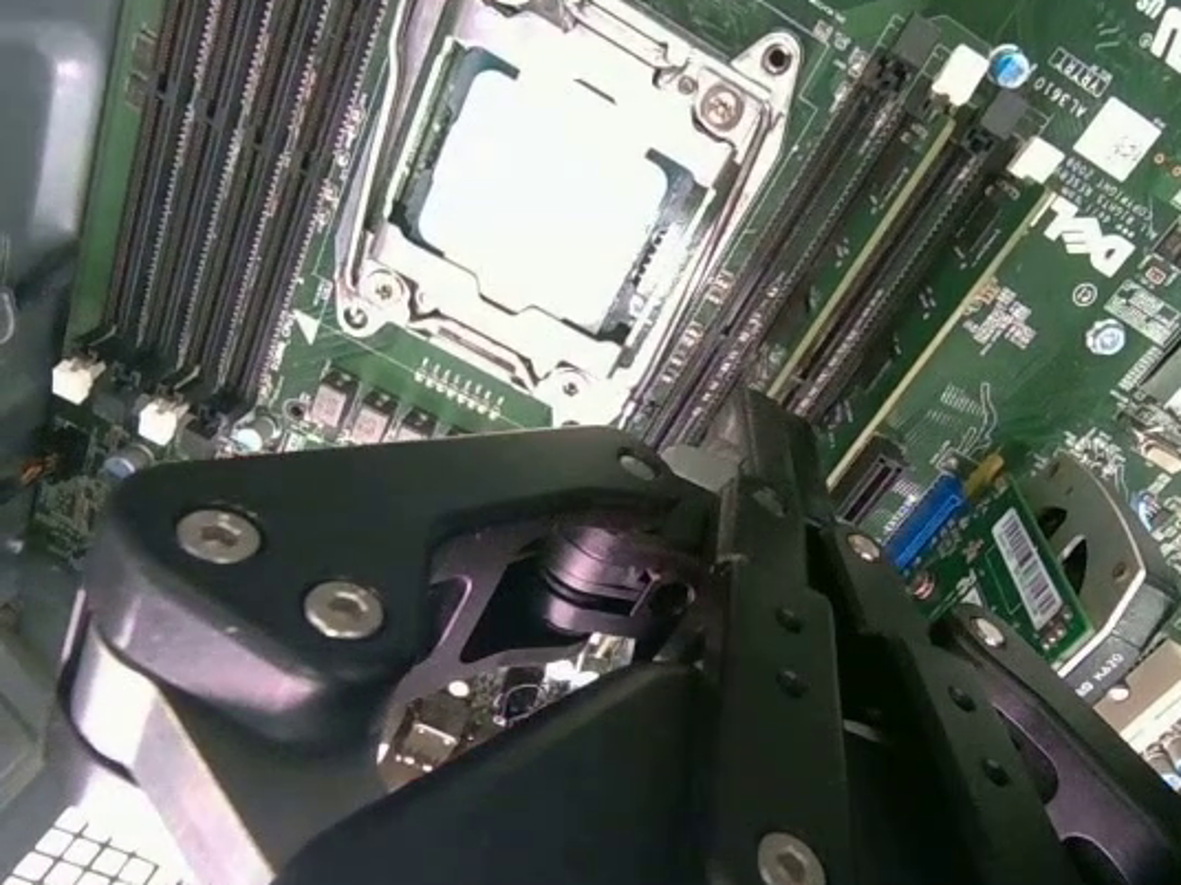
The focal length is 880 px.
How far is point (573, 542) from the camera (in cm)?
11.2
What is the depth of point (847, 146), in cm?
17.5
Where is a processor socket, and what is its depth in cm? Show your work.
Pixel: (576, 155)
Edge pixels: (383, 145), (726, 244)
Size in pixels = √((726 - 383)² + (244 - 145)²) = 357 px
Real size ≈ 7.4 cm
Distance = focal length · real size / size in pixels = 880 · 7.4 / 357 = 18.2 cm
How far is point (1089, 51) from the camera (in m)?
0.165
